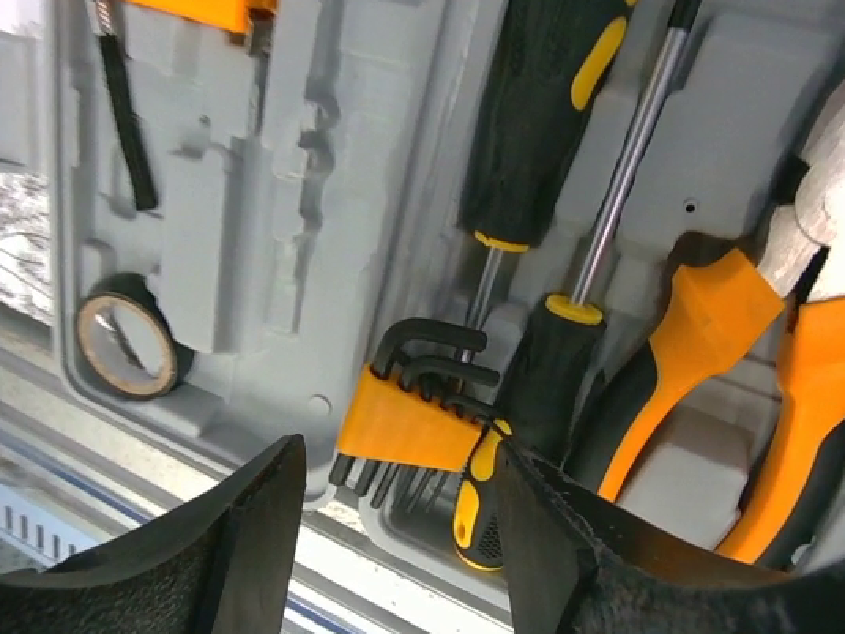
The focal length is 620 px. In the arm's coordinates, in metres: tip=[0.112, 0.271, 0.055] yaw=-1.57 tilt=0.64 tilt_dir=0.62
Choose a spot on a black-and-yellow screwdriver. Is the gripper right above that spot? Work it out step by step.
Black-and-yellow screwdriver: at (538, 395)
Going straight down, the gripper lands at: (424, 423)
Error right in the image: about 0.028 m
Error up in the image: about 0.009 m
Image right, in the arm's axes = (cos(yaw), sin(yaw)) = (cos(-1.57), sin(-1.57)) = (0.001, -1.000)
Image up, in the arm's axes = (-sin(yaw), cos(yaw)) = (1.000, 0.001)
Move = error right * image right + error up * image up = 0.028 * (0.001, -1.000) + 0.009 * (1.000, 0.001) = (0.009, -0.028) m
New position = tip + move = (0.112, 0.271) + (0.009, -0.028) = (0.121, 0.243) m
Length of the move = sqrt(0.009^2 + (-0.028)^2) = 0.029 m
Lined up (within 0.02 m)? 0.029 >= 0.02, so no
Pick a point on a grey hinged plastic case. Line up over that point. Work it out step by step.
Grey hinged plastic case: at (309, 158)
Going straight down, the gripper lands at: (424, 423)
Error right in the image: about -0.040 m
Error up in the image: about 0.066 m
Image right, in the arm's axes = (cos(yaw), sin(yaw)) = (cos(-1.57), sin(-1.57)) = (0.001, -1.000)
Image up, in the arm's axes = (-sin(yaw), cos(yaw)) = (1.000, 0.001)
Move = error right * image right + error up * image up = -0.040 * (0.001, -1.000) + 0.066 * (1.000, 0.001) = (0.066, 0.040) m
New position = tip + move = (0.112, 0.271) + (0.066, 0.040) = (0.178, 0.311) m
Length of the move = sqrt(0.066^2 + 0.040^2) = 0.077 m
Lined up before moving (within 0.02 m)? 0.077 >= 0.02, so no
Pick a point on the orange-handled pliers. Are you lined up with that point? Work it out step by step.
Orange-handled pliers: at (842, 210)
Going straight down, the gripper lands at: (424, 423)
Error right in the image: about 0.084 m
Error up in the image: about 0.058 m
Image right, in the arm's axes = (cos(yaw), sin(yaw)) = (cos(-1.57), sin(-1.57)) = (0.001, -1.000)
Image up, in the arm's axes = (-sin(yaw), cos(yaw)) = (1.000, 0.001)
Move = error right * image right + error up * image up = 0.084 * (0.001, -1.000) + 0.058 * (1.000, 0.001) = (0.058, -0.084) m
New position = tip + move = (0.112, 0.271) + (0.058, -0.084) = (0.170, 0.187) m
Length of the move = sqrt(0.058^2 + (-0.084)^2) = 0.102 m
Lined up (within 0.02 m)? 0.102 >= 0.02, so no
